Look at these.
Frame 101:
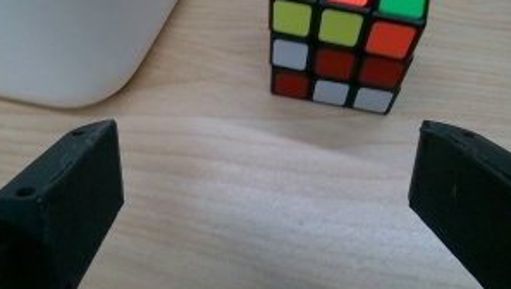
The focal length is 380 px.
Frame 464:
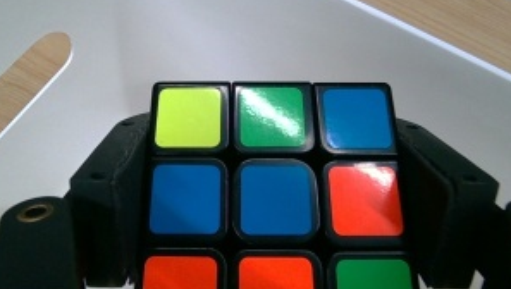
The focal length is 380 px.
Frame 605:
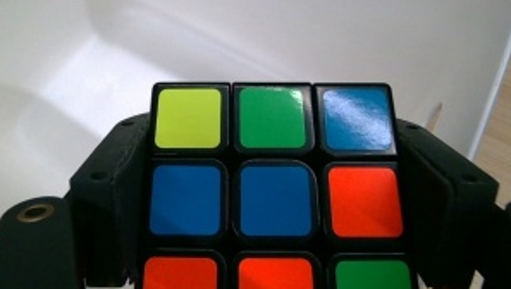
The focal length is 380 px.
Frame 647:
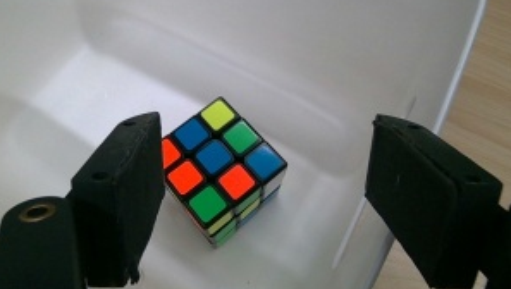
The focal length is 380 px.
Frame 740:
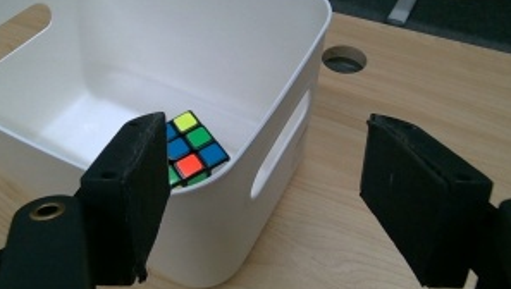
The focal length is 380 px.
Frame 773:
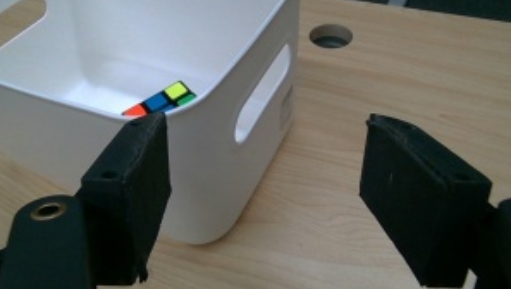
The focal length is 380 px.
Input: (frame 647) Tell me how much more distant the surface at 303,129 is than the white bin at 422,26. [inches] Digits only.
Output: 3.4
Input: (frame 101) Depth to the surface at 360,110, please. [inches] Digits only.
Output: 7.0
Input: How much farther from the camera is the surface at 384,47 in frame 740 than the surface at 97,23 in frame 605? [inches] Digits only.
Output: 5.7
